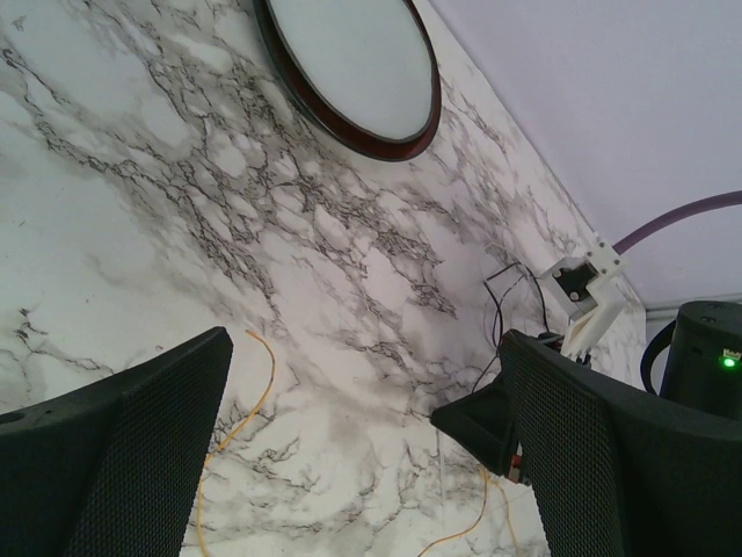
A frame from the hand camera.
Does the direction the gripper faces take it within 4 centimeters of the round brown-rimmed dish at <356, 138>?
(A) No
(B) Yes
(A)
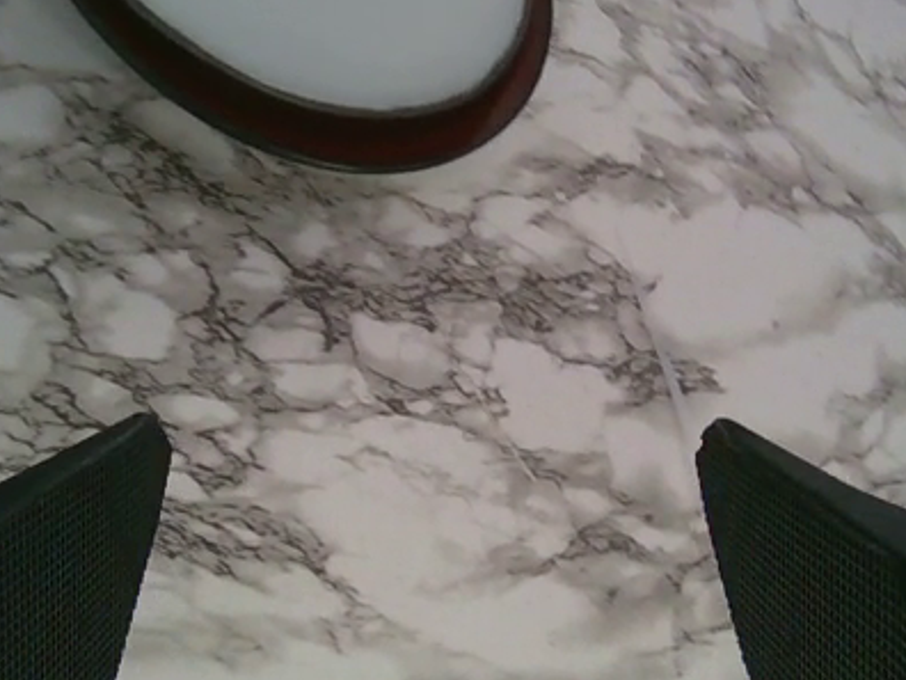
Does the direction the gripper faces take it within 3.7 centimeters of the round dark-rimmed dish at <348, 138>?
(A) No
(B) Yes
(A)
